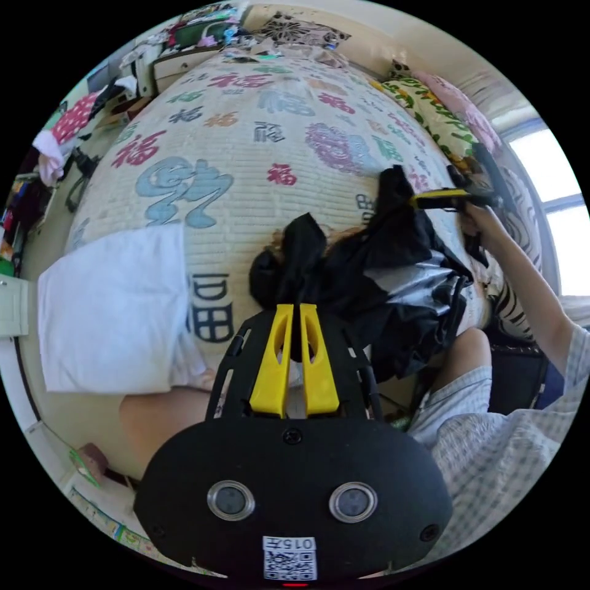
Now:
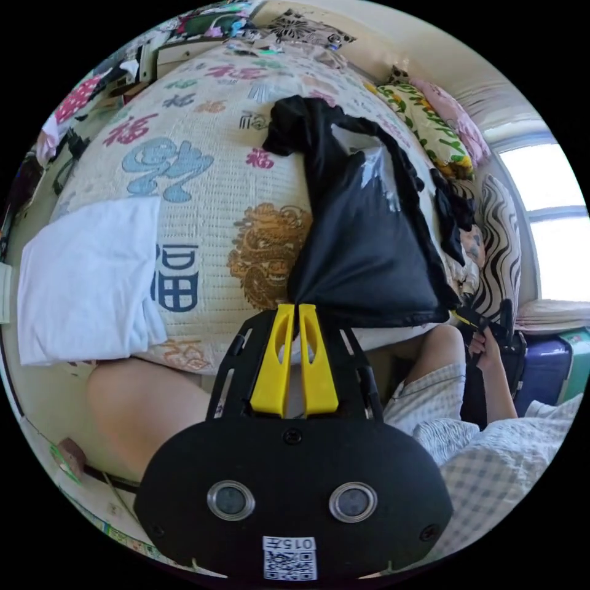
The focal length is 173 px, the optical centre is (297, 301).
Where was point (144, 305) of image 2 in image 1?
[180, 339]
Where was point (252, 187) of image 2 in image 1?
[278, 206]
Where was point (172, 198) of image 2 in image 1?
[195, 223]
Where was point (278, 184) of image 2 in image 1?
[304, 202]
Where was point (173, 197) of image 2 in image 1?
[196, 223]
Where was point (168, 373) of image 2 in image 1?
[205, 397]
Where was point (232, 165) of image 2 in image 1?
[253, 183]
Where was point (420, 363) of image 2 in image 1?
[446, 370]
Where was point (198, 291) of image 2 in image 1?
[234, 321]
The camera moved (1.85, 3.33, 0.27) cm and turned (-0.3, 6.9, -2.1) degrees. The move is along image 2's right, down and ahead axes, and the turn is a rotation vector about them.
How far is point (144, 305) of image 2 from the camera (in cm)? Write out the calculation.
Same point in image 1: (180, 339)
Lens distortion: too large to triangulate
Depth ≈ 15.1 cm
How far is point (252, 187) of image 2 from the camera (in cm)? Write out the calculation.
Same point in image 1: (278, 206)
Lens distortion: too large to triangulate
Depth ≈ 23.9 cm
